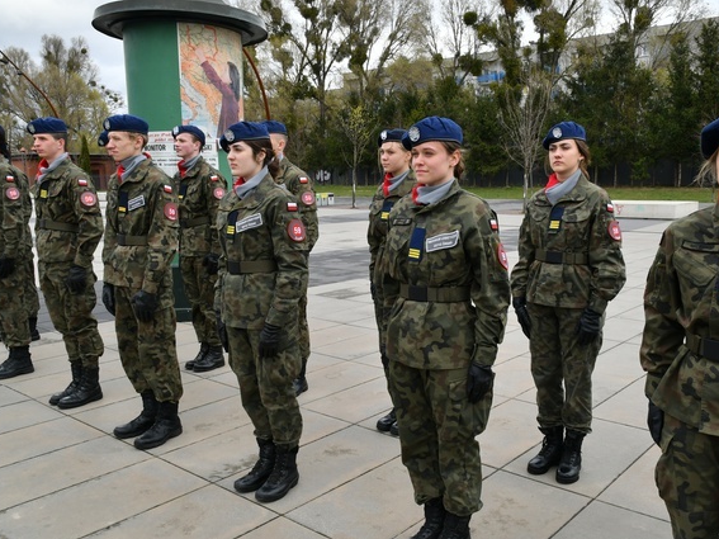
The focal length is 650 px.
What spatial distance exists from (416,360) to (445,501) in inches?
28.8

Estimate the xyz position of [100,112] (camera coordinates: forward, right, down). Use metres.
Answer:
(60.11, -23.03, -14.04)

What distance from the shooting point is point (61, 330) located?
229 inches

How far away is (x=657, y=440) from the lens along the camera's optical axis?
2.46m

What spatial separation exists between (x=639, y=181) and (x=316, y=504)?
41.9 m

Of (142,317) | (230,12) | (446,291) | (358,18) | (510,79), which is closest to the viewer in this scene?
(446,291)

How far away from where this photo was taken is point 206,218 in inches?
269

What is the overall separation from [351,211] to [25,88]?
39.9 meters

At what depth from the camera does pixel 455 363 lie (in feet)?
9.97

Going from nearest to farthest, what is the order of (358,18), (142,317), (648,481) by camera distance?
(648,481) → (142,317) → (358,18)

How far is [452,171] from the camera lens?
10.7 ft

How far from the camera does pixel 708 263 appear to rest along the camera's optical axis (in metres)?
2.27

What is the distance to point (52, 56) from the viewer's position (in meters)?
62.2

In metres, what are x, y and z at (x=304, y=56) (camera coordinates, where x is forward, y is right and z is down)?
(49.19, -4.01, -15.90)

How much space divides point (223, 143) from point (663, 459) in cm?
305

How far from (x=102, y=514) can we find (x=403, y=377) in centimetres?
197

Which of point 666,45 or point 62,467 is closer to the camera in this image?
point 62,467

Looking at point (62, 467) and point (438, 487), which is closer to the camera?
point (438, 487)

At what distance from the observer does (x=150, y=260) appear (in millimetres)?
4747

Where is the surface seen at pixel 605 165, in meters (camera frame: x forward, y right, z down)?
(41.09, 15.92, -6.73)

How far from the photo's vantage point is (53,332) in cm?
830

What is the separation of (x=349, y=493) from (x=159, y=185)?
8.60 ft

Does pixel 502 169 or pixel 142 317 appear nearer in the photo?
pixel 142 317
